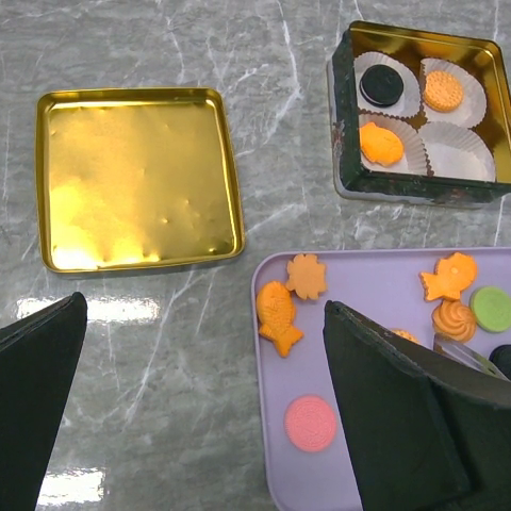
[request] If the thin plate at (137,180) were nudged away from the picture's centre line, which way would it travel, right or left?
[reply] left
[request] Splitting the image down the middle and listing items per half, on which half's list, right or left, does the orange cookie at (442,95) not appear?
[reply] left
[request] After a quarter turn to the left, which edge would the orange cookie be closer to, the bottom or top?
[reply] top
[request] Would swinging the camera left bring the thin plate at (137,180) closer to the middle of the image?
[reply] yes
